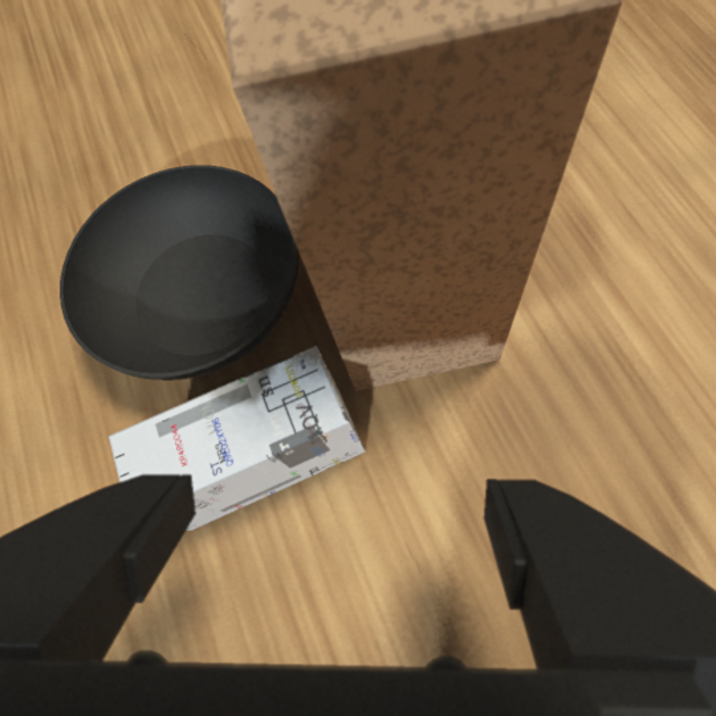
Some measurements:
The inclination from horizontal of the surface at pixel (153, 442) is 0°.
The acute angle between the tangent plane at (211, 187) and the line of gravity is 26°.
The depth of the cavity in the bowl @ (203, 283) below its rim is 2 cm.
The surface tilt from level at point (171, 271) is 0°.
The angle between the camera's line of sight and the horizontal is 68°.
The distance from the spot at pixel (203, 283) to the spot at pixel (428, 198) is 13 cm.
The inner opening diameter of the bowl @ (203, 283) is 8 cm.
